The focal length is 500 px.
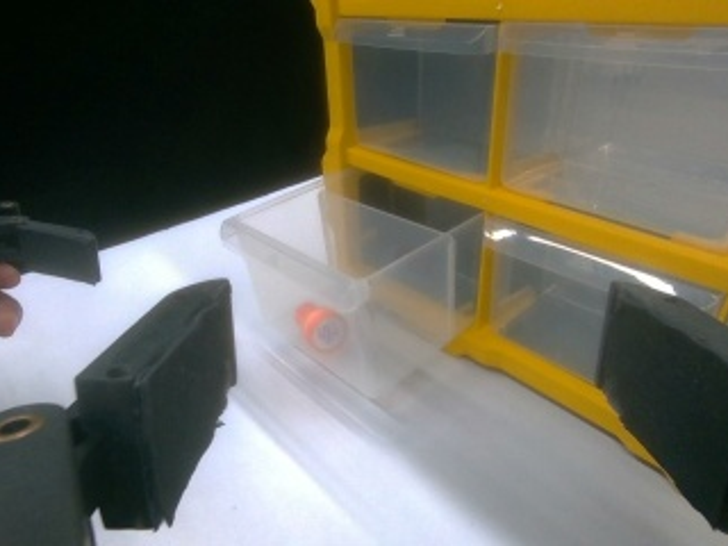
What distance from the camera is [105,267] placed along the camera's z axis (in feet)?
1.544

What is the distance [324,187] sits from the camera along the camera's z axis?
13.54 inches

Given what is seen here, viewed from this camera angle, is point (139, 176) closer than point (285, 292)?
No

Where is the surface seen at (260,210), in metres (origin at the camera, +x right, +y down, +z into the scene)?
(-0.066, -0.040, 0.315)

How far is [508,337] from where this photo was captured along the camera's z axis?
310 mm

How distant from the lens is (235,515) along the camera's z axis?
0.244 metres

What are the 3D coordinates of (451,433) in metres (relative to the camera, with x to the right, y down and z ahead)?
(0.050, 0.091, 0.280)

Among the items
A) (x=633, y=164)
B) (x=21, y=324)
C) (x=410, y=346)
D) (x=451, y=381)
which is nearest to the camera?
(x=633, y=164)

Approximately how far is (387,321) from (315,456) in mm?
87

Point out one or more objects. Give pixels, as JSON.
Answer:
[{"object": "drawer", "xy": [344, 274]}]

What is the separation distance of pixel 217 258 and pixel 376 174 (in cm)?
20.2

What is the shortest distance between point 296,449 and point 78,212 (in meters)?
0.352

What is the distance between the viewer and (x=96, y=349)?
0.365 m

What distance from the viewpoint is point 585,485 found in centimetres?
24.8

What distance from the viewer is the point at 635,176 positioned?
8.70 inches

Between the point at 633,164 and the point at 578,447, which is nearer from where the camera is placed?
the point at 633,164

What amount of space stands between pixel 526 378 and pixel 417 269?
0.105 meters

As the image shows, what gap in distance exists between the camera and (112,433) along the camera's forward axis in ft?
0.167
